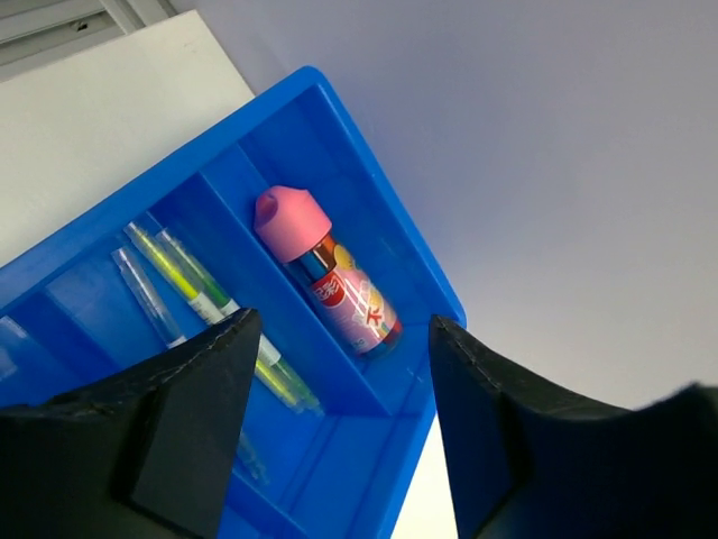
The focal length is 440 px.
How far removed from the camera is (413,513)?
359 millimetres

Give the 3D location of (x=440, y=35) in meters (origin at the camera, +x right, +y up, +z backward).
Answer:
(0.044, 0.130, -0.239)

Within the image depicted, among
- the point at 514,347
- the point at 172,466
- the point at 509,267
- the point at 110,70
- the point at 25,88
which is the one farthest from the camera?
the point at 514,347

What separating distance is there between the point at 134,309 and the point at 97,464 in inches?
6.96

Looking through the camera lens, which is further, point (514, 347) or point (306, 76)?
point (514, 347)

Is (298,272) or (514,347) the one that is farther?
(514,347)

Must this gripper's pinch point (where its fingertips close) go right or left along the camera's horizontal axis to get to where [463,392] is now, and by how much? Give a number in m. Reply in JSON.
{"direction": "right", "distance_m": 0.030}

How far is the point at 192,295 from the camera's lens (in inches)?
9.43

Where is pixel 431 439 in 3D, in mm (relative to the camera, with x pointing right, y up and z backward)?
(65, -149, -395)

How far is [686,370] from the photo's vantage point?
0.311 meters

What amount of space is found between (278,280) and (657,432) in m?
0.200

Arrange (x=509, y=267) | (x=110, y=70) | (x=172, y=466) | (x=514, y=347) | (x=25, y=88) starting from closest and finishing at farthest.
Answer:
(x=172, y=466) < (x=25, y=88) < (x=110, y=70) < (x=509, y=267) < (x=514, y=347)

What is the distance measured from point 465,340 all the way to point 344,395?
174mm

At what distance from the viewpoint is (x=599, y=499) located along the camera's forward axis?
0.166ft

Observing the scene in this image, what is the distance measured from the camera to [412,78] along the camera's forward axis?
0.858 feet

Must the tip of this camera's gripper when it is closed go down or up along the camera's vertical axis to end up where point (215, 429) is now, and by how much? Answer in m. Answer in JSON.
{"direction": "down", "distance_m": 0.023}

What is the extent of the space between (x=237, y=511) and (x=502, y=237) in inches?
9.29

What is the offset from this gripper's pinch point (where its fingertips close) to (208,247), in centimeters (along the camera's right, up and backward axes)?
(-7.4, 3.1, -8.4)

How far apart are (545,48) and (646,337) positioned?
21.0cm

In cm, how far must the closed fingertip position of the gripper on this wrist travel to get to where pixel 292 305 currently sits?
9.3

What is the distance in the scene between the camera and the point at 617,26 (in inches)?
8.02

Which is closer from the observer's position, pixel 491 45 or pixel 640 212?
pixel 491 45

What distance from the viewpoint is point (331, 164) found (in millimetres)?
266

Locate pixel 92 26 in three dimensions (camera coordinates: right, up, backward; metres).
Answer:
(-0.160, 0.148, -0.261)

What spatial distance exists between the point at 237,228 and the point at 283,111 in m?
0.083

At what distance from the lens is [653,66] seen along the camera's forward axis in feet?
0.681

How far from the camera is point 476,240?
1.041ft
